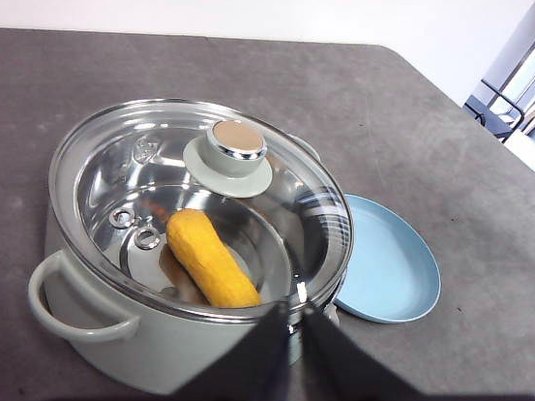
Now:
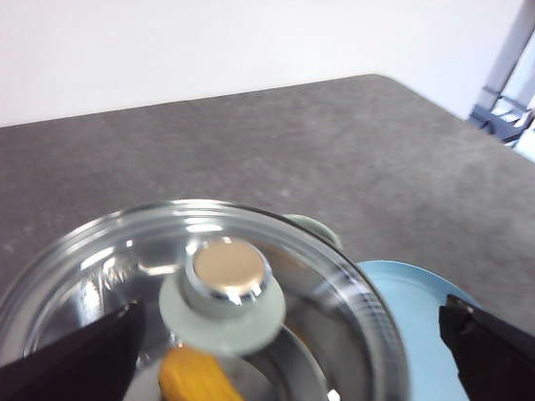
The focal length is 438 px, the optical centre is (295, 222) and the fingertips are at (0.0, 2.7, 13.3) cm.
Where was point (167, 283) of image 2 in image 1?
[190, 147]
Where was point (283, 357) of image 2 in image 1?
[261, 242]
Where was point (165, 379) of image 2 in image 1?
[172, 227]
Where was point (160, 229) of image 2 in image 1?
[186, 121]
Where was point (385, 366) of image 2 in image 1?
[336, 244]
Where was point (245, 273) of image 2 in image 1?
[248, 145]
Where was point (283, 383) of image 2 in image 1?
[259, 259]
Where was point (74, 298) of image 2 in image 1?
[115, 154]
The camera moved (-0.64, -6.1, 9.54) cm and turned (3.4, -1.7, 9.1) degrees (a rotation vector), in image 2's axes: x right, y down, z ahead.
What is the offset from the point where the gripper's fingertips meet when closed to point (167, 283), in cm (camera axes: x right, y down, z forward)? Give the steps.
In image 1: (190, 147)
Lens distortion: small
Without the rotation = (190, 147) rotated by (-3.4, 1.7, -9.1) degrees = (196, 190)
Parallax in y = 190 - 283 = -93 px
Pixels from centre = 190 - 222 = -32 px
Depth = (focal length * move down - pixels from centre * move ahead) / parallax = (438 * (-6.1) - (-32) * 9.54) / (-93) = (-2671.8 - (-305.28)) / (-93) = -2366.52 / (-93) = 25.4 cm
Right of the camera = (x - centre x) * depth / focal length = (167 - 295) * 25.4 / 438 = -7.4 cm
Down from the camera = (y - centre y) * depth / focal length = (283 - 222) * 25.4 / 438 = 3.5 cm
Offset = (right, down, depth) - fingertips = (-7.4, 3.5, 25.4) - (0.0, 2.7, 13.3) = (-7.4, 0.8, 12.1) cm
Would the fingertips close on that exact spot? no
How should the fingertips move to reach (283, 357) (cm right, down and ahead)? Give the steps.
In image 1: (261, 242)
Lens distortion: small
Without the rotation = (261, 242) rotated by (-3.4, 1.7, -9.1) degrees = (280, 272)
Parallax in y = 272 - 357 = -85 px
Pixels from centre = 272 - 222 = 50 px
Depth = (focal length * move down - pixels from centre * move ahead) / parallax = (438 * (-6.1) - 50 * 9.54) / (-85) = (-2671.8 - 477) / (-85) = -3148.8 / (-85) = 37.0 cm
Right of the camera = (x - centre x) * depth / focal length = (283 - 295) * 37.0 / 438 = -1.0 cm
Down from the camera = (y - centre y) * depth / focal length = (357 - 222) * 37.0 / 438 = 11.4 cm
Offset = (right, down, depth) - fingertips = (-1.0, 11.4, 37.0) - (0.0, 2.7, 13.3) = (-1.0, 8.7, 23.7) cm
Would the fingertips close on that exact spot? no
